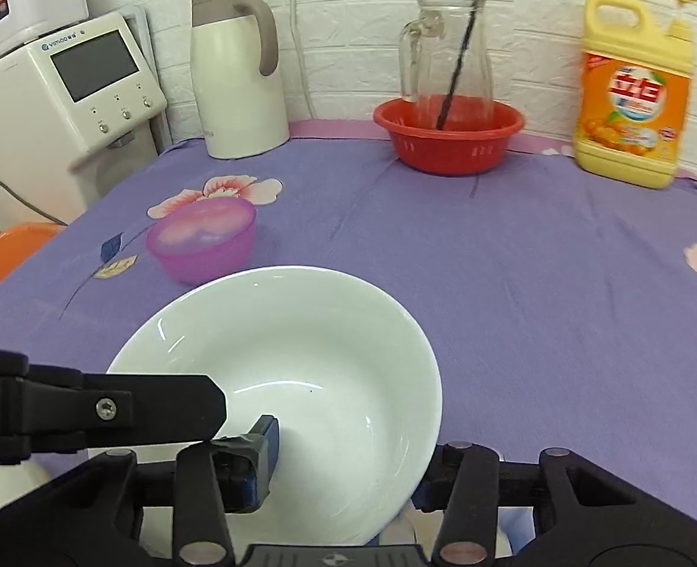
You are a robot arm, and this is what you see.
[request] What depth would a depth sensor at the camera report for the spot at [290, 172]? Use centimeters.
[reply] 55.0 centimetres
[request] Does the spot at [95, 436] appear closer to the camera than the spot at [248, 211] in this picture?
[reply] Yes
[request] What is the depth value of the spot at [544, 358]? Use centimeters.
[reply] 27.4 centimetres
[request] So how far away from us is the spot at [21, 91] in this picture? Use centimeters.
[reply] 52.3 centimetres
[request] What's the distance from my viewpoint to the spot at [344, 100]? Use centimeters.
[reply] 66.2 centimetres
[request] What's the z-distance of the spot at [52, 407] from the camera? Use centimeters.
[reply] 6.1 centimetres
